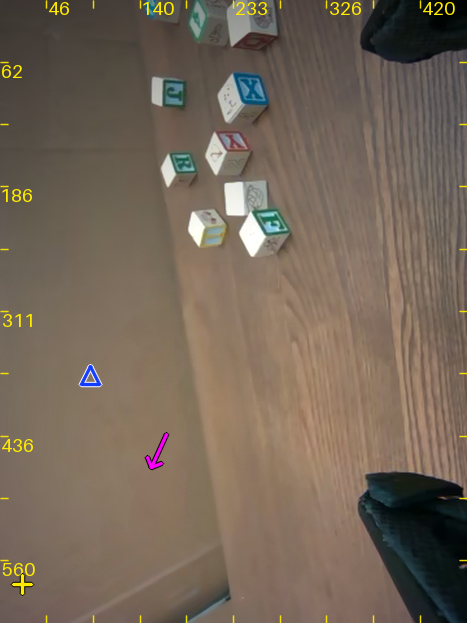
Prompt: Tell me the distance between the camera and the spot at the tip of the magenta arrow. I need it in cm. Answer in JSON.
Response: {"result_cm": 66.3}

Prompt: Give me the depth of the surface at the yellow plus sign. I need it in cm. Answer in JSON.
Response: {"result_cm": 58.5}

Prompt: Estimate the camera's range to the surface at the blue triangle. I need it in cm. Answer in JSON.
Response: {"result_cm": 59.4}

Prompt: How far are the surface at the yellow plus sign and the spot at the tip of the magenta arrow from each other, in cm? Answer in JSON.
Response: {"result_cm": 21.5}

